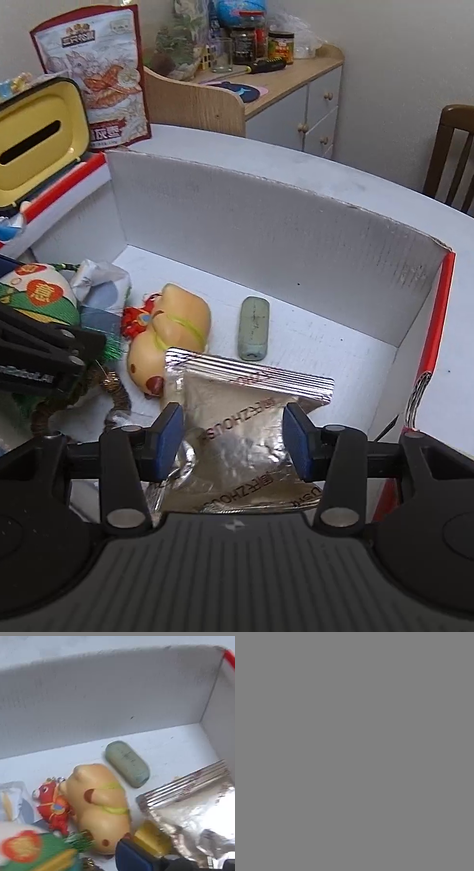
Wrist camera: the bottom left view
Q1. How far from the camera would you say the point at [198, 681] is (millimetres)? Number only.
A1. 287

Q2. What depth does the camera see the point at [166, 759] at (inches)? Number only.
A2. 12.1

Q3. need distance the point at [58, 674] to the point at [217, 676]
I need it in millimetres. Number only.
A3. 164

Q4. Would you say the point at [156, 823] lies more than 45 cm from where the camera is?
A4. no

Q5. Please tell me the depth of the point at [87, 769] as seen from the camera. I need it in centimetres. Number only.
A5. 23.0

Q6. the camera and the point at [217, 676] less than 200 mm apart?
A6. no

